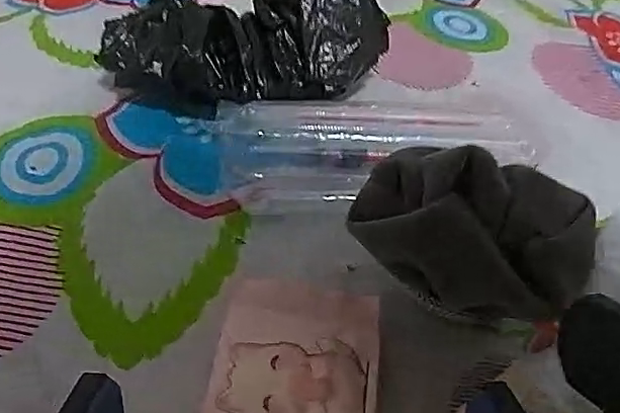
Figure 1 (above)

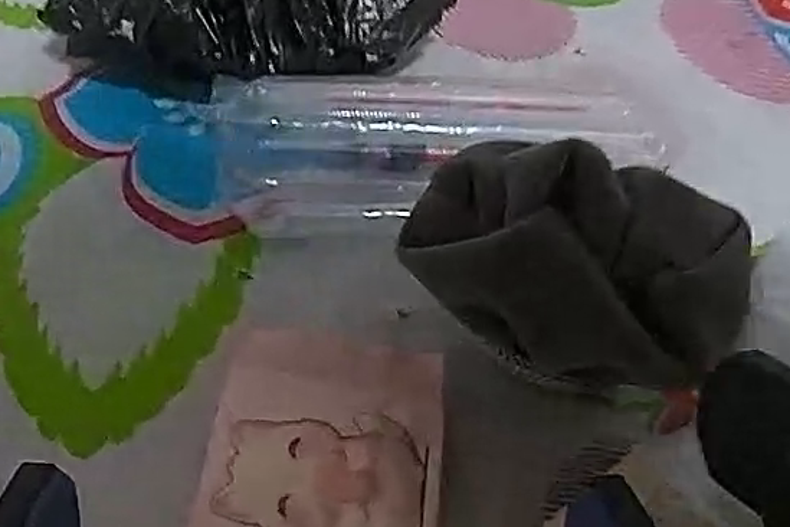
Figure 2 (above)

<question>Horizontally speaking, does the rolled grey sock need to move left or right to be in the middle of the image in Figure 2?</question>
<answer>left</answer>
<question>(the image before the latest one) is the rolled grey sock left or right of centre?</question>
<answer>right</answer>
